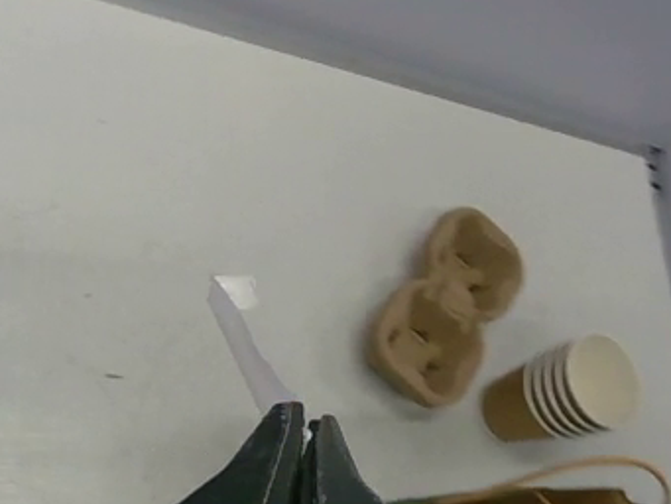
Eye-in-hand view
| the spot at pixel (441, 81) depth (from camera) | 92.7 cm |
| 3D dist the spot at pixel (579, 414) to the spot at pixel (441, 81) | 44.1 cm |
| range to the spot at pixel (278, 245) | 73.0 cm |
